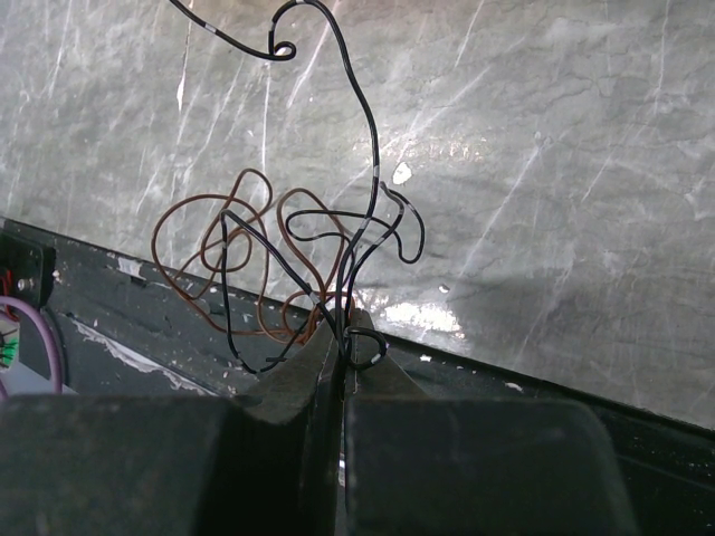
> Find how much deeper point (497, 98) is than point (689, 514) in this image.
Approximately 39 mm
> how much deeper in the frame is point (80, 229) than point (293, 251)
Approximately 126 mm
> the camera and point (659, 289) more than 200 mm apart? Write 1 for yes and 0 for no.
0
> I'm checking: point (29, 364) further than 200 mm from the camera? Write 1 for yes and 0 for no.
1
> Compute the depth of point (379, 303) in camera coordinates.
Approximately 204 mm
